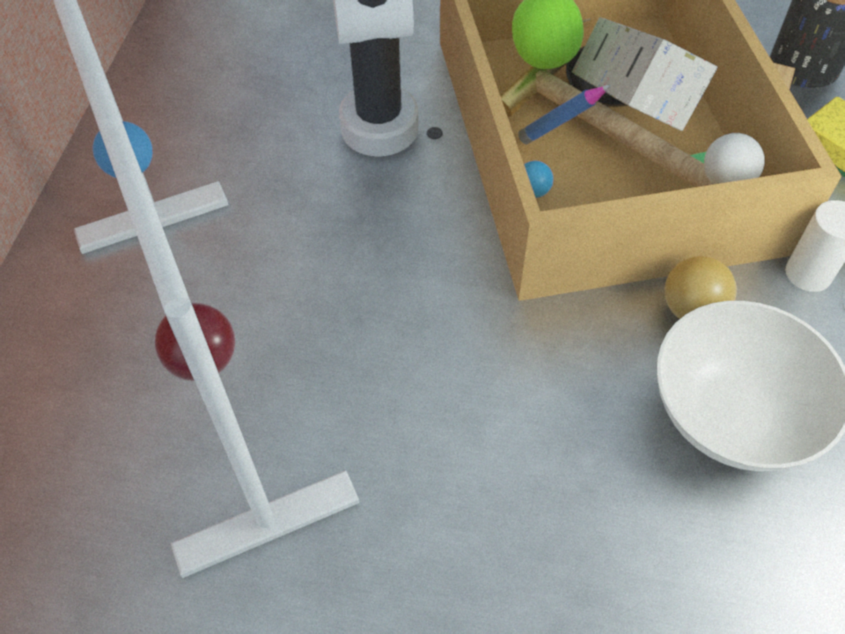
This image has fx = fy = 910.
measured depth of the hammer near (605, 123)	996 mm
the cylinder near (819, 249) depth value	870 mm
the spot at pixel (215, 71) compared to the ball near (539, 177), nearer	the ball near (539, 177)
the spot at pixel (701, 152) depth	1022 mm
